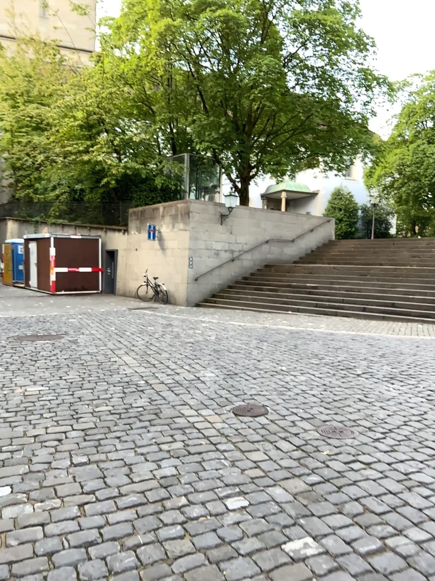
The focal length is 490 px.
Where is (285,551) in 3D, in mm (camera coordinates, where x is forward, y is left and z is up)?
(2123, -293, -1147)

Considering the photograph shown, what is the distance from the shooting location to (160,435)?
139 inches

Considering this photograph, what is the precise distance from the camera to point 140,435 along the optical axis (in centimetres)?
351

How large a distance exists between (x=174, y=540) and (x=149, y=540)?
113 mm

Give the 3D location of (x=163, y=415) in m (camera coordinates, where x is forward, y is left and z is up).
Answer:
(4.00, 0.46, -1.04)

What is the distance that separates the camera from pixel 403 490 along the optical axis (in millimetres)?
2697

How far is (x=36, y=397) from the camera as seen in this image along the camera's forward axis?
4457 millimetres

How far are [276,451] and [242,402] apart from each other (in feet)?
3.88

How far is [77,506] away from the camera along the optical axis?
2.50 meters

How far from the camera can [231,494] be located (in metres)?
2.62

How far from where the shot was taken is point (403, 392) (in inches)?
185

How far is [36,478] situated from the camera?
9.20 ft

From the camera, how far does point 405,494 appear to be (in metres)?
2.64

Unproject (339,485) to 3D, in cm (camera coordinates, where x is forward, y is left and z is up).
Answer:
(275, -69, -111)
